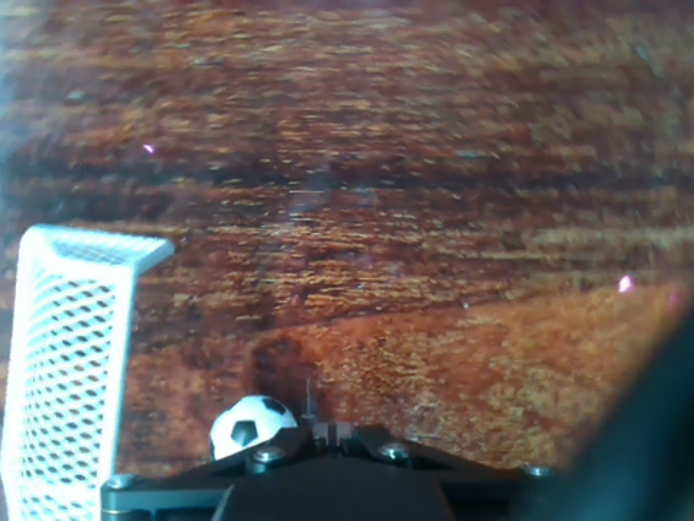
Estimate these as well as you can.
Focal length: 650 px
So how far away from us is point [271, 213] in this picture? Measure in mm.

269

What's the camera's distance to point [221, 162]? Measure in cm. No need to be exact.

27

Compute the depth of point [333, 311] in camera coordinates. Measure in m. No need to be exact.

0.28

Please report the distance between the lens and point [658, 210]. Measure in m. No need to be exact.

0.27

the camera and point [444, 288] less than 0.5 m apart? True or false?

True.

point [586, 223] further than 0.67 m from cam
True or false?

False.

